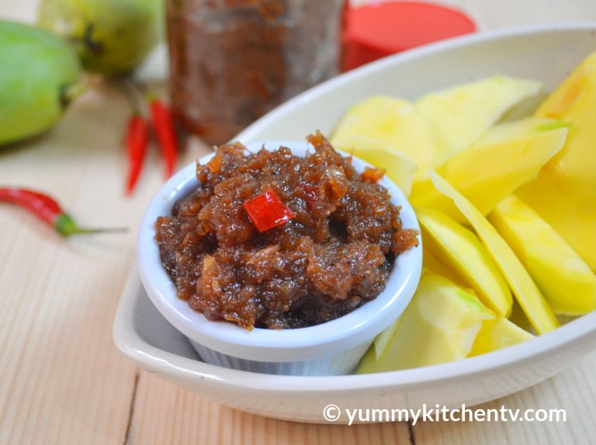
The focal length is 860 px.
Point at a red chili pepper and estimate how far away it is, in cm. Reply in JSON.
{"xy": [164, 133], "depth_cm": 36.2}
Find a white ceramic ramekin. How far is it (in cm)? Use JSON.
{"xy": [277, 344], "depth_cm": 20.9}
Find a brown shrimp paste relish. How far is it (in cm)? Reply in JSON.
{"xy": [286, 252], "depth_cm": 21.7}
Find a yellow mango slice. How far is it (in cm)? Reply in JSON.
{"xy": [504, 261], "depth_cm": 24.2}
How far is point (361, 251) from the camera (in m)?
0.218
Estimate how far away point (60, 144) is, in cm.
37.2
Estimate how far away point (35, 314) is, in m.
0.287
